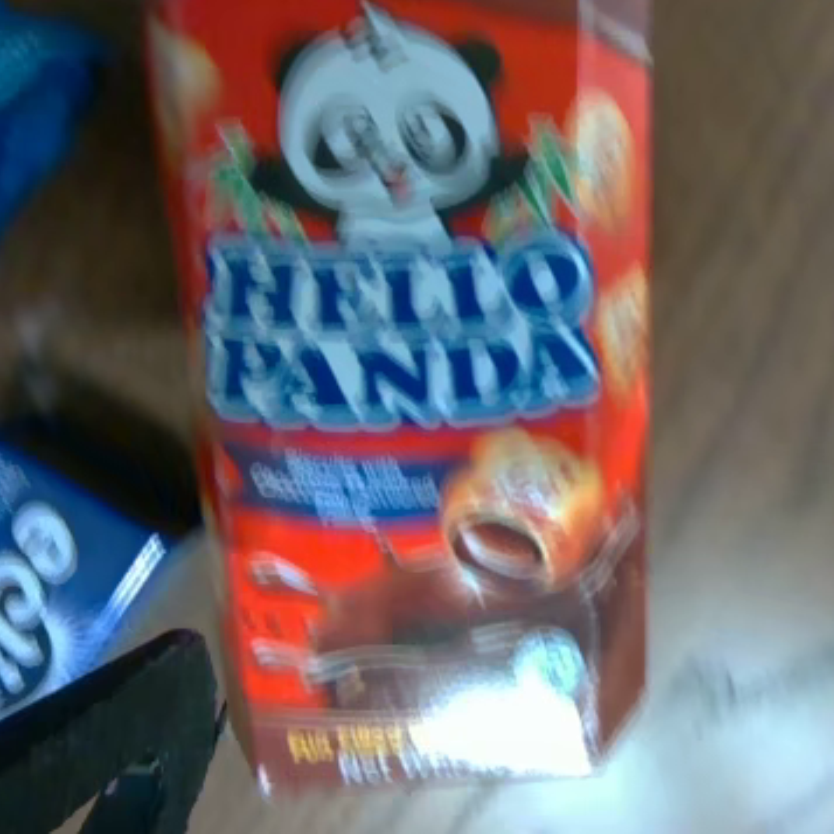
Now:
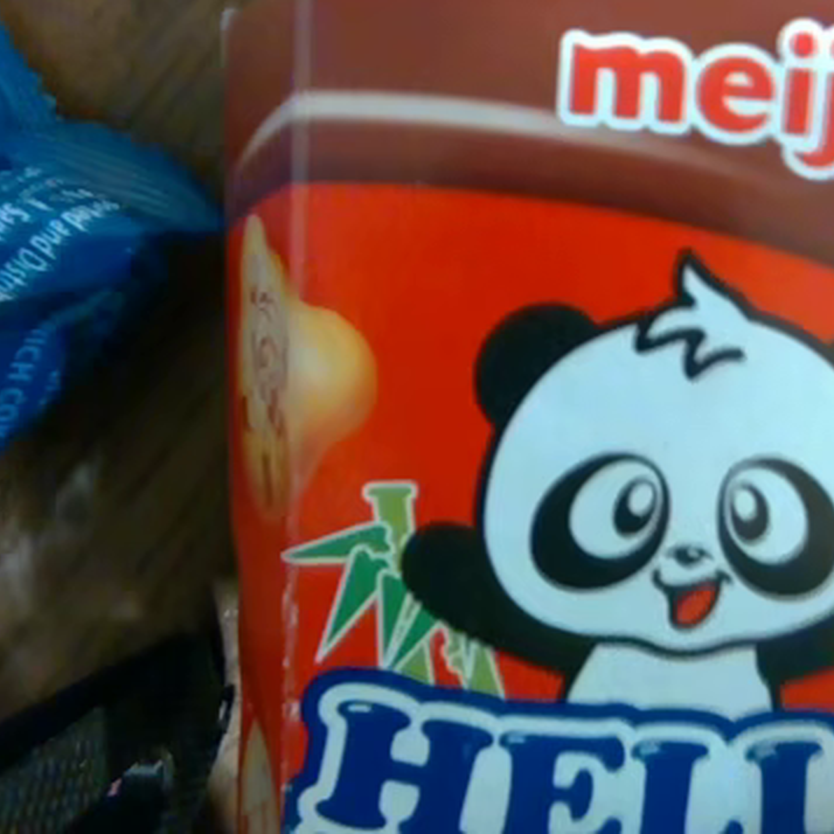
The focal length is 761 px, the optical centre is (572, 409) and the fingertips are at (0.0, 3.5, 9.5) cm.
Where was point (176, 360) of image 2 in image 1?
[105, 170]
